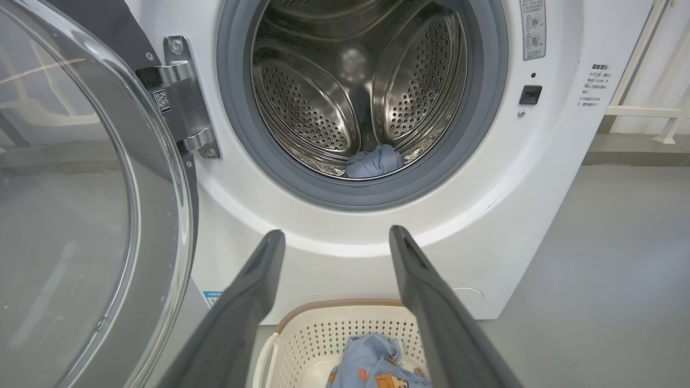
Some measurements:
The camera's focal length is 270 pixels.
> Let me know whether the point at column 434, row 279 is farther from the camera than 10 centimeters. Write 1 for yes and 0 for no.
0
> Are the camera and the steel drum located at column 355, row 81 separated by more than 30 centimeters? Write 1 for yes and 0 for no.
1
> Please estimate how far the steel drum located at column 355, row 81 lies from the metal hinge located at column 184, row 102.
45 centimeters.
